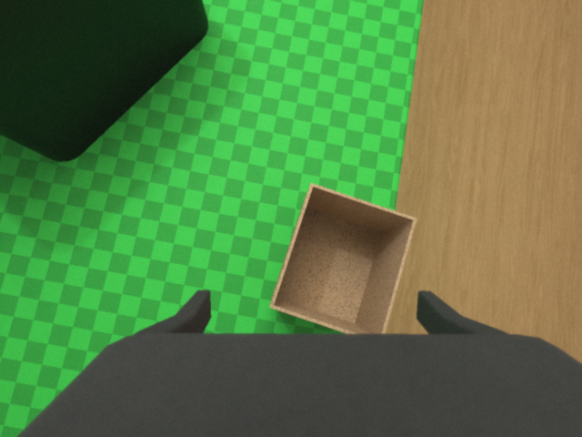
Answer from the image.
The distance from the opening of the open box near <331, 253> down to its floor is 6 centimeters.
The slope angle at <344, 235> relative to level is 0°.
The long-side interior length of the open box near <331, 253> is 7 centimeters.
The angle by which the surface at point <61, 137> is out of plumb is 0°.
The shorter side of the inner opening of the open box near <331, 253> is 6 centimeters.
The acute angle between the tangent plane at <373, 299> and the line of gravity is 0°.
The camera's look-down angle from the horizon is 81°.
